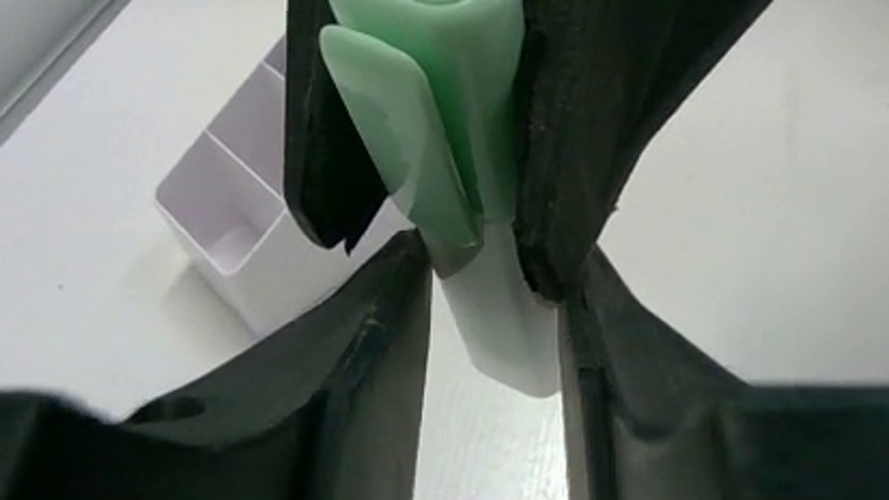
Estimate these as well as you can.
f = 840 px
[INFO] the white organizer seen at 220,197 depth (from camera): 533 mm
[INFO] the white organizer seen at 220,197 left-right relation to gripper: left
